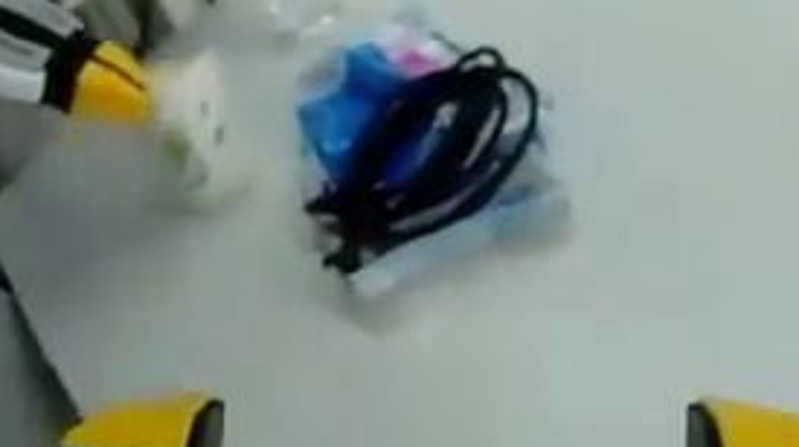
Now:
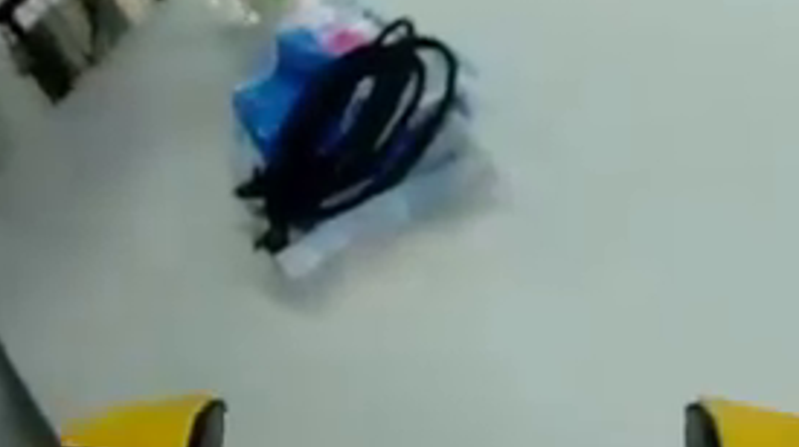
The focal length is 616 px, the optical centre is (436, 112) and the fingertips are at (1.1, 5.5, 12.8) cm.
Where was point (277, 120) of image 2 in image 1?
[347, 137]
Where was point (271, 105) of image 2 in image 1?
[340, 121]
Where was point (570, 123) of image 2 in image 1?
[643, 161]
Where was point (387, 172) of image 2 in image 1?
[467, 200]
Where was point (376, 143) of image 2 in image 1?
[457, 171]
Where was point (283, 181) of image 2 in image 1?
[356, 201]
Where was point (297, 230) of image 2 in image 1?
[371, 252]
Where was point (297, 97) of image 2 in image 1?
[369, 116]
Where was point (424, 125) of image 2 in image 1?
[505, 156]
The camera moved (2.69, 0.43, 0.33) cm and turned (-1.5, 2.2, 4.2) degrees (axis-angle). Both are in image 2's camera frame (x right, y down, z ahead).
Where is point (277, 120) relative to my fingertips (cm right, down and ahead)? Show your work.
Same point in image 1: (347, 137)
Lens distortion: too large to triangulate
Estimated depth ≈ 34.2 cm
Right of the camera ≈ -9.0 cm
Down from the camera ≈ 0.5 cm
Offset = (right, down, depth) - fingertips = (-9.0, 0.5, 34.2) - (1.1, 5.5, 12.8) = (-10.1, -5.0, 21.4) cm
Between the fingers? no
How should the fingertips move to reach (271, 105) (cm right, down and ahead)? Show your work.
Same point in image 1: (340, 121)
Lens distortion: too large to triangulate
Estimated depth ≈ 35.5 cm
Right of the camera ≈ -9.7 cm
Down from the camera ≈ -0.4 cm
Offset = (right, down, depth) - fingertips = (-9.7, -0.4, 35.5) - (1.1, 5.5, 12.8) = (-10.8, -5.9, 22.7) cm
Between the fingers? no
